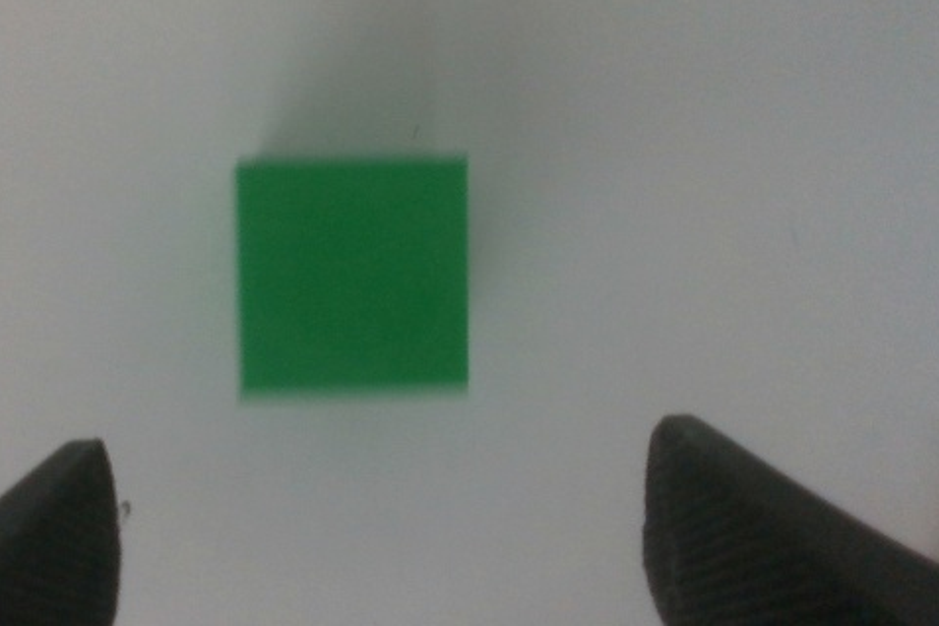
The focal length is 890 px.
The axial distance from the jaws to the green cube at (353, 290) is 7 cm.
